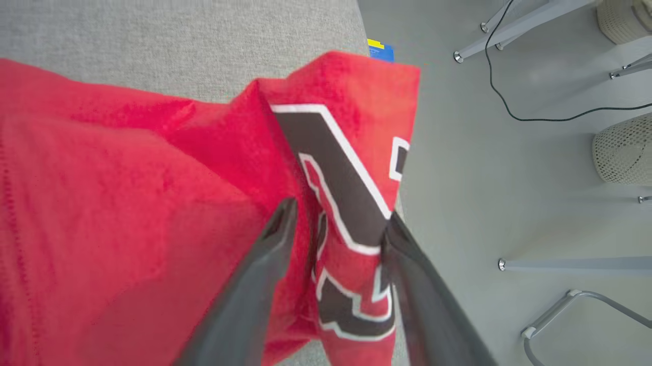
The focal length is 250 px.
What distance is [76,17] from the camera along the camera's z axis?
0.451ft

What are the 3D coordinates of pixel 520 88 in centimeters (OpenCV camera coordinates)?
(85.2, -40.7, 106.1)

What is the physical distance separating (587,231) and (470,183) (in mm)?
708

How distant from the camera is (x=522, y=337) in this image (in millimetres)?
931

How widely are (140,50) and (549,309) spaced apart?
1.54 m

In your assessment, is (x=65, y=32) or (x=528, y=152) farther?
(x=528, y=152)

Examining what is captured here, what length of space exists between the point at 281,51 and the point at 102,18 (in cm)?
11.3

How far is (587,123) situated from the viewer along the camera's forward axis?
3.898 feet

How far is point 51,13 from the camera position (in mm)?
132

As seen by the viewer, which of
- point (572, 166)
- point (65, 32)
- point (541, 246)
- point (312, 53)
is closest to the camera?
point (65, 32)

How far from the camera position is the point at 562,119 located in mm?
1124

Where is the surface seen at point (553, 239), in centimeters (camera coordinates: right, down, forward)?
(94.2, 23.7, 99.7)

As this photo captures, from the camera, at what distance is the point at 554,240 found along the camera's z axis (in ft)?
3.28

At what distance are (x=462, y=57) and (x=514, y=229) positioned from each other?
685 mm

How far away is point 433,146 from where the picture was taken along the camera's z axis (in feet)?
2.72

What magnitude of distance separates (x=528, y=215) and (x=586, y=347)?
0.60m

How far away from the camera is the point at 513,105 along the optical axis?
40.48 inches

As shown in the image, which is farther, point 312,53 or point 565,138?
point 565,138

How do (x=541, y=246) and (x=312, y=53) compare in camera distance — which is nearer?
(x=312, y=53)

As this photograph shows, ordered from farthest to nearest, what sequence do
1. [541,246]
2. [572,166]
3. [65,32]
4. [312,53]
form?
[572,166] → [541,246] → [312,53] → [65,32]

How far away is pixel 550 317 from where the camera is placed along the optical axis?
98.5 cm

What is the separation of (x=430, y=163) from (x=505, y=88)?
1.878 ft

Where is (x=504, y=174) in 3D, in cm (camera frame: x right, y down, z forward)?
(69.4, -3.1, 95.4)
